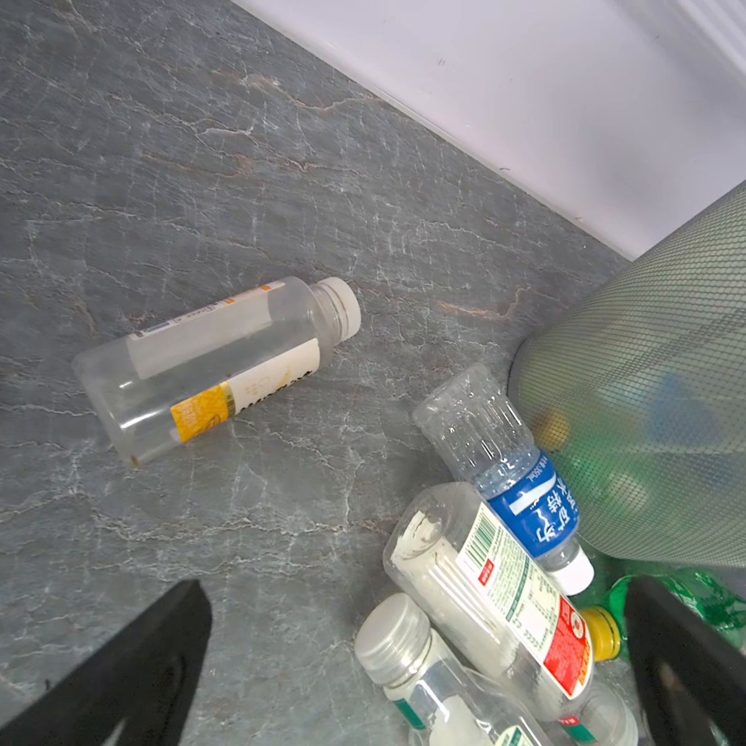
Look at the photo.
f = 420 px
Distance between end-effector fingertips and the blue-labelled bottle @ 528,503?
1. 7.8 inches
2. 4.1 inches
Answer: 1
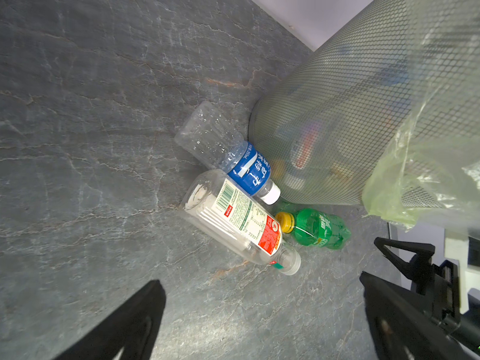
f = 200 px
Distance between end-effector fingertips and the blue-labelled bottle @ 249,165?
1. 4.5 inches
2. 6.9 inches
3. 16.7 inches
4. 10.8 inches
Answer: 2
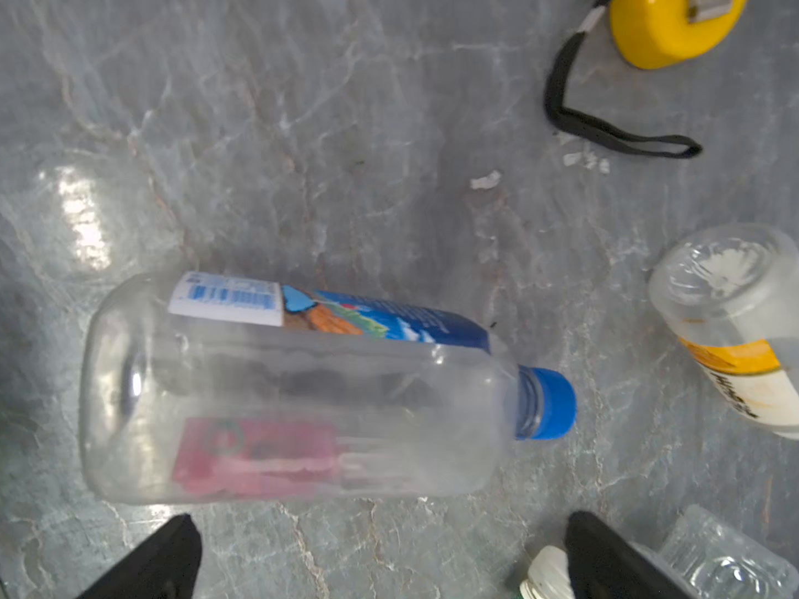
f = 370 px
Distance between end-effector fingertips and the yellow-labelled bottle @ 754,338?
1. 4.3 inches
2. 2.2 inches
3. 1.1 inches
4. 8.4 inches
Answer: 4
